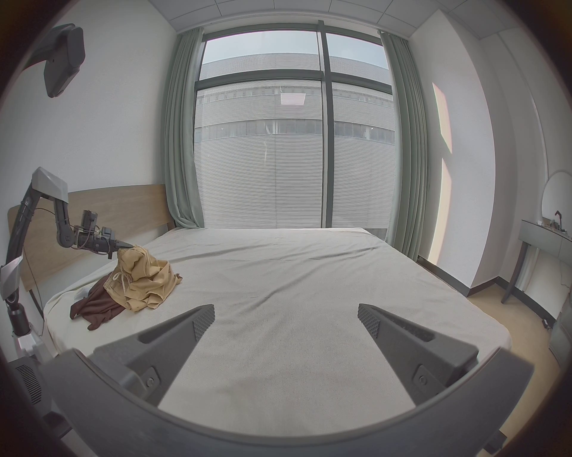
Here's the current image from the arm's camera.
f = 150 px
Prompt: Is the spot at <235, 279> nearer the camera than the spot at <235, 138> is?
Response: Yes

Prompt: Please tell me the depth of the spot at <387, 270> as seen from the camera.
Response: 0.68 meters

Prompt: Would you say the spot at <361, 353> is behind the spot at <275, 227>, depth-wise, from the camera's view?
Response: No

Prompt: what is distance between the spot at <235, 138> and the spot at <387, 270>
Response: 1.71 meters

Prompt: Say whether the spot at <276, 201> is located less than 1 meter from the camera that shot this.
Response: No

Prompt: How far does the camera sit from the spot at <274, 100>?
Response: 1.32 meters

